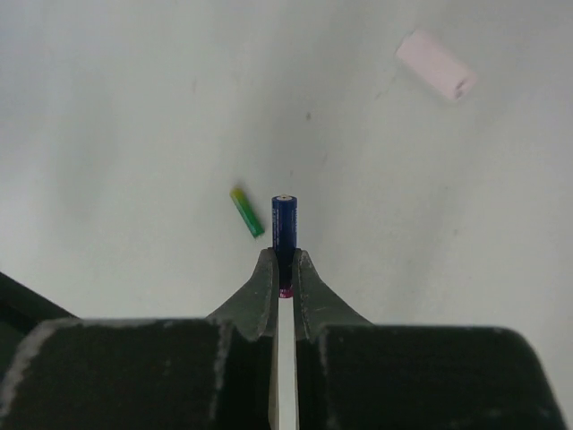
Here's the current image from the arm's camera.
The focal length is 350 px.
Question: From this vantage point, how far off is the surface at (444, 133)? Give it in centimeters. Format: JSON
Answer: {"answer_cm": 27.2}

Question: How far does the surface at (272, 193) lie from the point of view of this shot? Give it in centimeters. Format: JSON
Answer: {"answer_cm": 29.5}

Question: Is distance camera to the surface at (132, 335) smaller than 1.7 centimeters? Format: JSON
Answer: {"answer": false}

